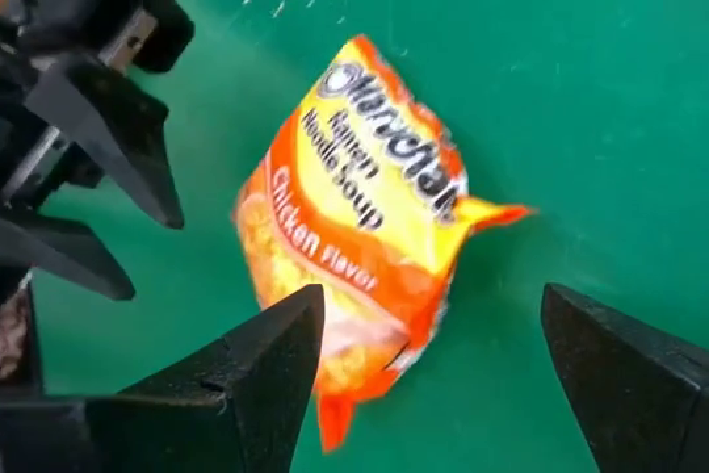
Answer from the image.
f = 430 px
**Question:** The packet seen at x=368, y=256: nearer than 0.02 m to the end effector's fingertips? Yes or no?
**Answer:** no

